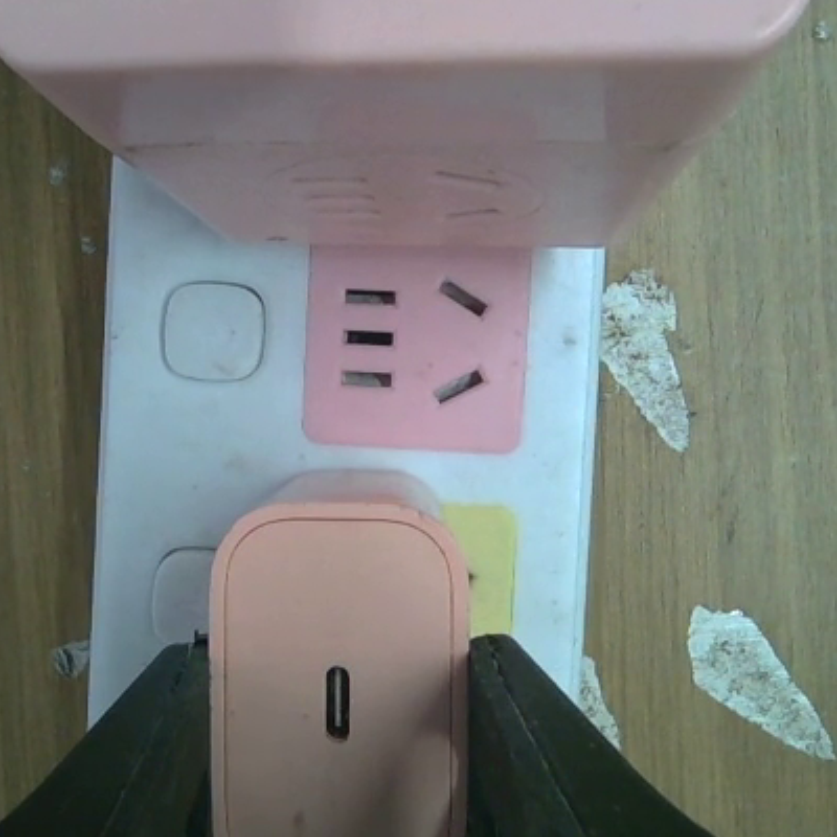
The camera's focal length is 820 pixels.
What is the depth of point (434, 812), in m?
0.09
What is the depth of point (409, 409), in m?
0.12
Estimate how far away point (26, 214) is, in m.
0.16
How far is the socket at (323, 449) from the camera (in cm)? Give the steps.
True span ≈ 7.6 cm
Endpoints: (101, 440), (592, 462)
Span in the image = √((592 − 101)² + (462 − 440)²) = 491 px
Distance from the camera = focal length × true span / span in the image = 820 × 7.6 / 491 = 12.7 cm
